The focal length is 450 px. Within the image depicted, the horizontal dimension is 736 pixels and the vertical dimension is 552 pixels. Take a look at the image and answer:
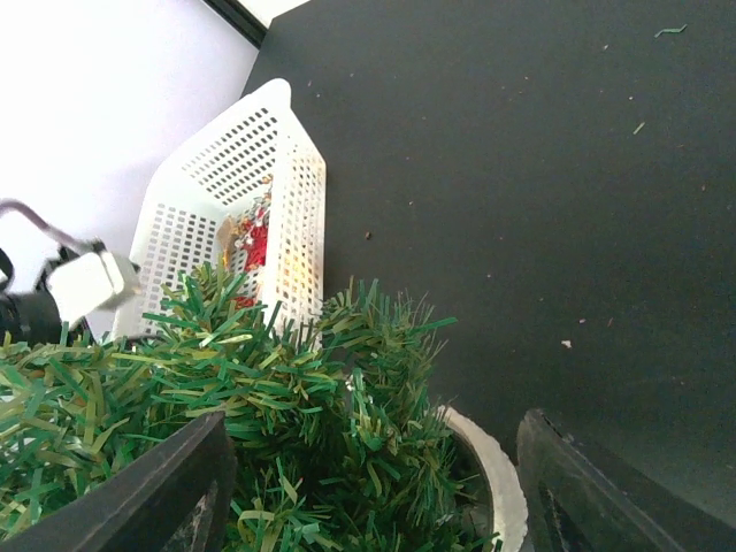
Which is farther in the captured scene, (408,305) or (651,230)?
(408,305)

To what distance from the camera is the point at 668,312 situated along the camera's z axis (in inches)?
10.63

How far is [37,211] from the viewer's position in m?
0.620

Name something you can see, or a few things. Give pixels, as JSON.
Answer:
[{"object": "needles", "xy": [334, 414]}]

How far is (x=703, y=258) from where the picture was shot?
269mm

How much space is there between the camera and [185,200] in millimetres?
605

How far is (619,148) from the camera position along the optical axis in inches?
12.72

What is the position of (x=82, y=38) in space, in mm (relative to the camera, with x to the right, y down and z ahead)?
(-404, -343, 639)

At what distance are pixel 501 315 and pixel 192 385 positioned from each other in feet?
0.837

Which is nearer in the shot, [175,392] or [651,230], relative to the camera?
[175,392]

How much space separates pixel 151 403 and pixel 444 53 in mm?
465

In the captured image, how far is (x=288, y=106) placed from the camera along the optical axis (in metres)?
0.461

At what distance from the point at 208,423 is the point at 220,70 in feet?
2.769

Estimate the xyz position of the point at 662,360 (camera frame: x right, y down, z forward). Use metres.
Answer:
(0.177, 0.049, 0.263)

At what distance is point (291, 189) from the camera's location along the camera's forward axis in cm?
42.7

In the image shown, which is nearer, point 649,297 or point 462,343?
point 649,297

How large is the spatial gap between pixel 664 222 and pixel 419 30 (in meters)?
0.363

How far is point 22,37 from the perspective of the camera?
59.0cm
